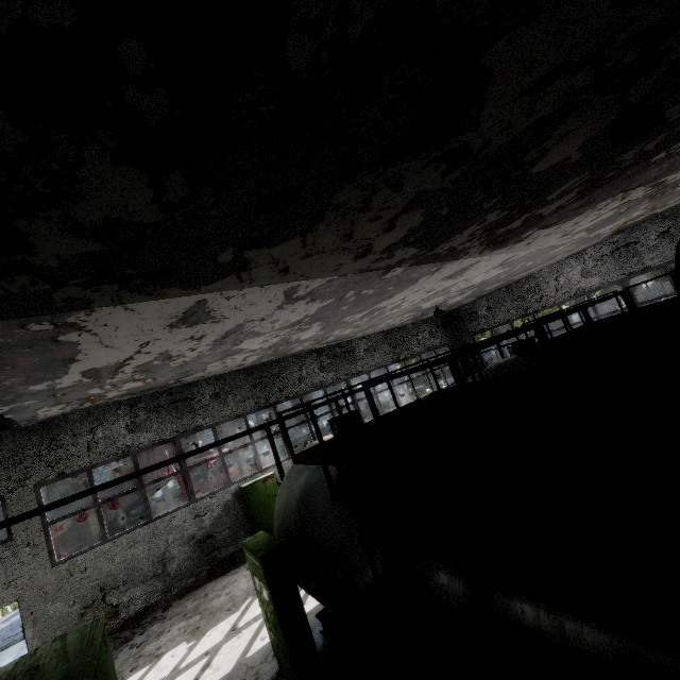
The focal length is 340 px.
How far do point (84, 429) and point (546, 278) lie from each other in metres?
20.5

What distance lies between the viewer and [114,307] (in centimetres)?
484

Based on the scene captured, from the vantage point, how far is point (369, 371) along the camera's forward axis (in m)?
17.8

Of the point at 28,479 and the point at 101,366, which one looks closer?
the point at 101,366

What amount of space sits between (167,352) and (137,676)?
766 centimetres

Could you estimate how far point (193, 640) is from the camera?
865 centimetres

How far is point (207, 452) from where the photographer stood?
1884cm

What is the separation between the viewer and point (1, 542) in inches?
383

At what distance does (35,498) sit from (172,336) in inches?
324

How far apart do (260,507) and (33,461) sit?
736 cm

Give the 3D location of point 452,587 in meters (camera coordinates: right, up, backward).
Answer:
(1.07, -2.36, -3.24)

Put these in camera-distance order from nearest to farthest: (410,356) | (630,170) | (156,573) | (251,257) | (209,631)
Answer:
(251,257) < (630,170) < (209,631) < (156,573) < (410,356)

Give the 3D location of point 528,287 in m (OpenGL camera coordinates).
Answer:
(9.81, 2.74, -17.69)

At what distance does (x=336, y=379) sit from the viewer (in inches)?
655

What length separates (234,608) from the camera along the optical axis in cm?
947

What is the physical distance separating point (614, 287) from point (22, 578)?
56827mm

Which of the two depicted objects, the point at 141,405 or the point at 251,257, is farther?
the point at 141,405

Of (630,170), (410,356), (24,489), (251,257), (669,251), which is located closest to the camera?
(251,257)

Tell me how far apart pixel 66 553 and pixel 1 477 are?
10.8 meters

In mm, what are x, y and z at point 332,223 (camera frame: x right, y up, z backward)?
(-109, 1592, -4652)

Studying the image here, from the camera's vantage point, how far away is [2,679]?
3.77m

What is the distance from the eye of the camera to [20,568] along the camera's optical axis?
973cm

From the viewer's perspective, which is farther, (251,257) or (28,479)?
(28,479)
